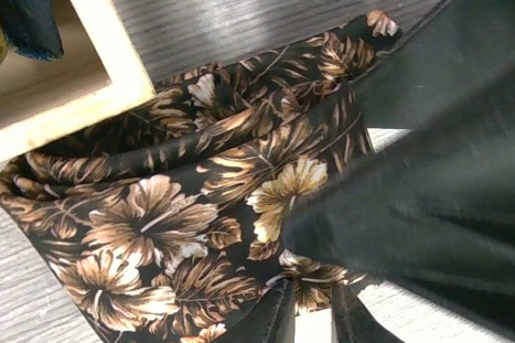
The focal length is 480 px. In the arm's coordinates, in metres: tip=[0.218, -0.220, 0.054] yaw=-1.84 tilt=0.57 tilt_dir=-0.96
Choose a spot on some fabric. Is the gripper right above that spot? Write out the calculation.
Fabric: at (148, 203)
Going straight down, the gripper lands at: (310, 290)
Gap right in the image ≈ -0.044 m
Gap up in the image ≈ 0.039 m
Image right, in the arm's axes = (cos(yaw), sin(yaw)) = (cos(-1.84), sin(-1.84)) = (-0.266, -0.964)
Image up, in the arm's axes = (-sin(yaw), cos(yaw)) = (0.964, -0.266)
Move = gap right × image right + gap up × image up = -0.044 × (-0.266, -0.964) + 0.039 × (0.964, -0.266) = (0.049, 0.032) m
Goal = tip + move = (0.218, -0.220) + (0.049, 0.032) = (0.267, -0.188) m
Length of the move = √(0.049² + 0.032²) = 0.059 m
Lined up (within 0.02 m)? 0.059 ≥ 0.02, so no
